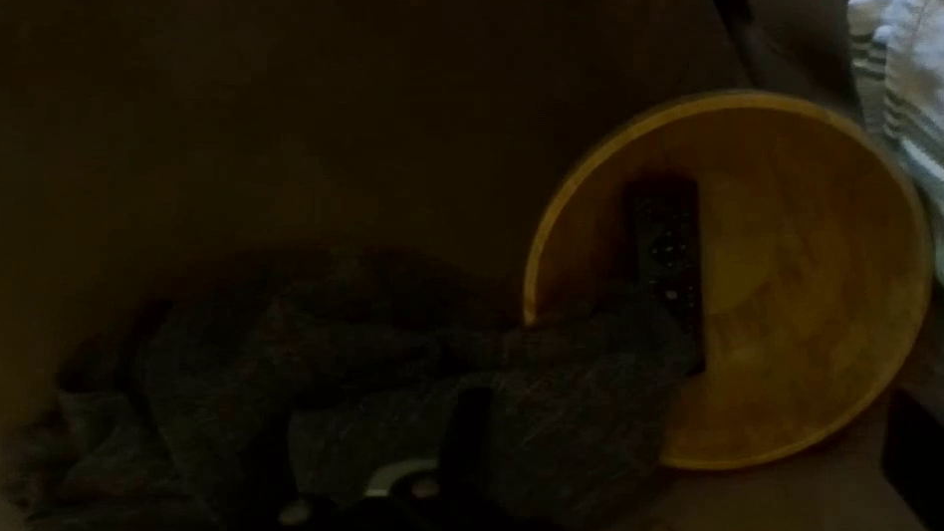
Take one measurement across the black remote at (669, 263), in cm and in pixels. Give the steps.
Physical size ~ 5.3 cm
Edges: (635, 265), (700, 262)
Size in pixels = sqrt((700 - 635)**2 + (265 - 262)**2) = 65 px
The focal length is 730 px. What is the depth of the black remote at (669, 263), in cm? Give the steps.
Distance = focal length * physical size / size in pixels = 730 * 5.3 / 65 = 59.5 cm
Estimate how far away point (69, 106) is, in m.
0.51
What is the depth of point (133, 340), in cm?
47.0
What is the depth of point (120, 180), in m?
0.53
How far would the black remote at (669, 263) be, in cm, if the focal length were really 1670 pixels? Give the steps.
Distance = focal length * physical size / size in pixels = 1670 * 5.3 / 65 = 136.2 cm
